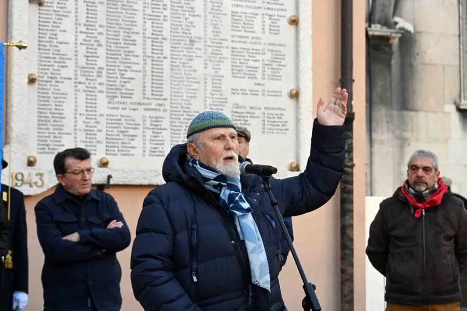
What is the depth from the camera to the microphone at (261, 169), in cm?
356.1
